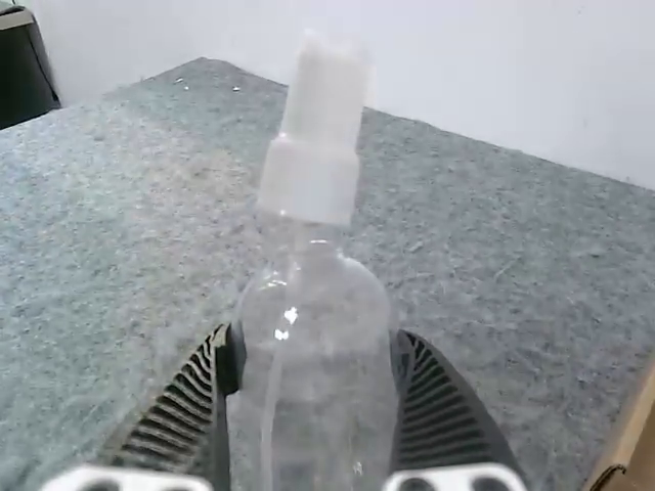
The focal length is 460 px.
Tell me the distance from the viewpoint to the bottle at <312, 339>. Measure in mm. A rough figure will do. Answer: 122 millimeters
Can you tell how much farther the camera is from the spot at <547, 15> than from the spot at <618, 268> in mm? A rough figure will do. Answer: 66 millimeters
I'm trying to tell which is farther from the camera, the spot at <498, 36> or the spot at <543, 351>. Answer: the spot at <498, 36>
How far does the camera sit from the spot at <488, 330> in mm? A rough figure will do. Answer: 257 millimeters
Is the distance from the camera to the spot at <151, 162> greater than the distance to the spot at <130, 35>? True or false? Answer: false
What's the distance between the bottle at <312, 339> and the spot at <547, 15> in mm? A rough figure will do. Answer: 349 millimeters
